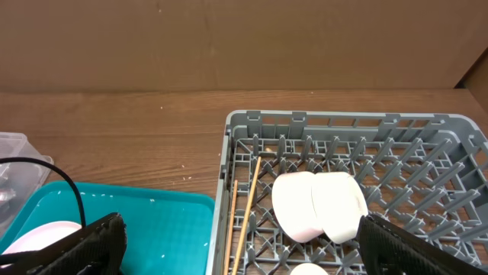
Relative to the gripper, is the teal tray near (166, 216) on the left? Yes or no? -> Yes
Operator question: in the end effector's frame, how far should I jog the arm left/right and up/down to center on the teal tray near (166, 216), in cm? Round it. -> The sideways and vertical offset from the gripper's axis to the teal tray near (166, 216) is 15 cm to the left and 28 cm down.
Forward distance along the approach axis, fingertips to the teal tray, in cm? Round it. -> Measured along the approach axis, the fingertips are short of the teal tray by 31 cm.
